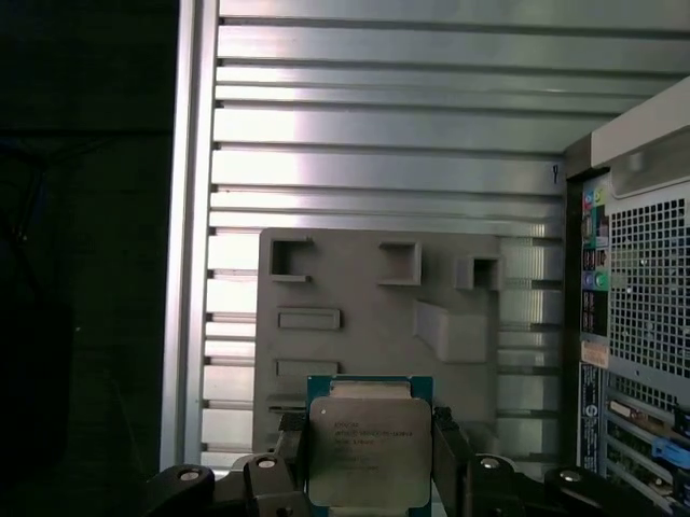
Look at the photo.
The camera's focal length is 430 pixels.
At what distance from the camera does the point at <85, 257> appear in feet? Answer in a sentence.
The image puts the point at <85, 257> at a depth of 4.1 feet.
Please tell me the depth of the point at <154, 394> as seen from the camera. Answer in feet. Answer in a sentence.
The depth of the point at <154, 394> is 4.0 feet.
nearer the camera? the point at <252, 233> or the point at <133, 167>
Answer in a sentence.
For the point at <252, 233> versus the point at <133, 167>, closer to the camera is the point at <252, 233>.
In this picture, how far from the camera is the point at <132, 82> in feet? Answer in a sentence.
The image puts the point at <132, 82> at a depth of 4.1 feet.
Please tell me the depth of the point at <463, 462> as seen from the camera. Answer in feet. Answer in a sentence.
The point at <463, 462> appears at a camera distance of 0.4 feet.
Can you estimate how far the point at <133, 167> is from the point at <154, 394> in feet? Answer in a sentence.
Taking depth into account, the point at <154, 394> and the point at <133, 167> are 2.2 feet apart.
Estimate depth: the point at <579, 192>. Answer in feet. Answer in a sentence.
From where the picture was taken, the point at <579, 192> is about 1.2 feet away.
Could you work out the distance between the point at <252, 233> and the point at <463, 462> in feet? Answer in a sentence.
As the crow flies, the point at <252, 233> to the point at <463, 462> is 1.0 feet.
